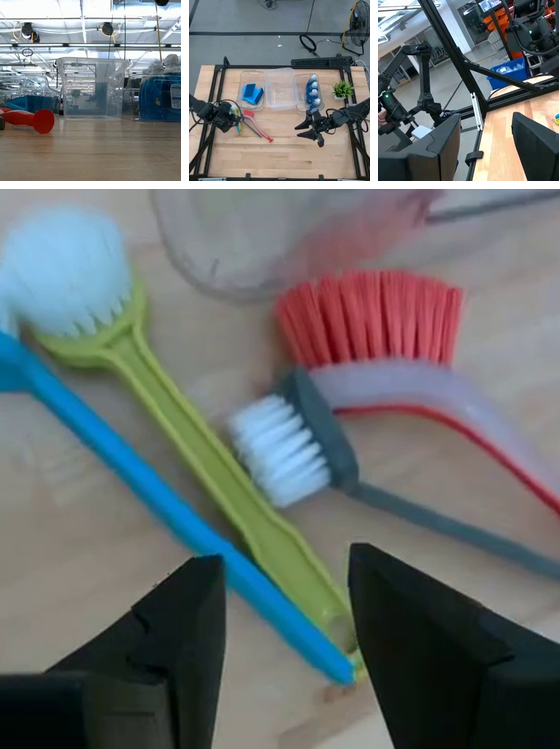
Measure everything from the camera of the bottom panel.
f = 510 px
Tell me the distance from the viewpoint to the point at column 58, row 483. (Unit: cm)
17.1
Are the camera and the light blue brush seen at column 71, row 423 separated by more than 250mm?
no
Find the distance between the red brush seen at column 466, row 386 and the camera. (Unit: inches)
7.6
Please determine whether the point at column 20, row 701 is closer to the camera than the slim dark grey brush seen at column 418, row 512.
yes
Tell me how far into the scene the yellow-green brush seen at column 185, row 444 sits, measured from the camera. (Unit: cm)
16.6
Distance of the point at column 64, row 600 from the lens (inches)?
6.8
